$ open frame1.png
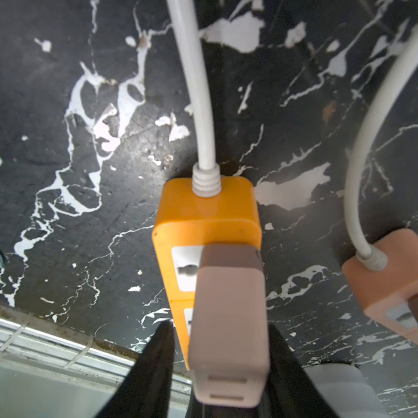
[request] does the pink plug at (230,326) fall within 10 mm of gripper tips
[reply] nope
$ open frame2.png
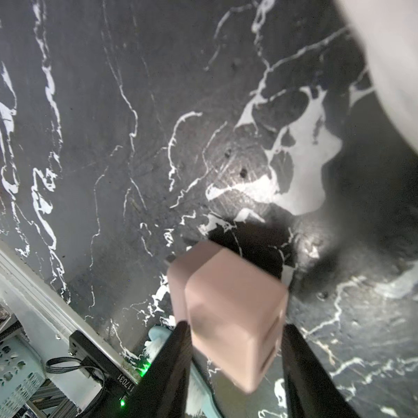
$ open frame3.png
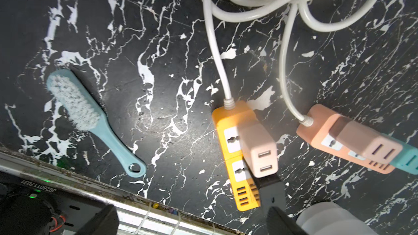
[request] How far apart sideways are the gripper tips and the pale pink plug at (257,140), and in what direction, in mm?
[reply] 62 mm to the right, roughly.
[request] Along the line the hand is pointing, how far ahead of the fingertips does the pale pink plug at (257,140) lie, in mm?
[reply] About 76 mm.
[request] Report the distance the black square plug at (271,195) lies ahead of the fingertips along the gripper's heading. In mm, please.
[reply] About 63 mm along the axis.
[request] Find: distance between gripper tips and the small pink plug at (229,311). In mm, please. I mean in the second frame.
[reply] The small pink plug at (229,311) is 21 mm away.
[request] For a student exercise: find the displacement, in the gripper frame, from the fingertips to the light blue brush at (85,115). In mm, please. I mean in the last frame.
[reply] 128 mm to the left, 7 mm up and 116 mm forward, gripper frame.
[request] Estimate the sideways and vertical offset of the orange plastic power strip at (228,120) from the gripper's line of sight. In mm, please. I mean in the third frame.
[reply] Slide 41 mm to the right and 2 mm up.
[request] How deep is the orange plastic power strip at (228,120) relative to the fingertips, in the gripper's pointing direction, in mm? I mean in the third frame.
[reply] 113 mm ahead.
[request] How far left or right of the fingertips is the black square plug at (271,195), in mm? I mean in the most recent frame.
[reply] 83 mm to the right, roughly.
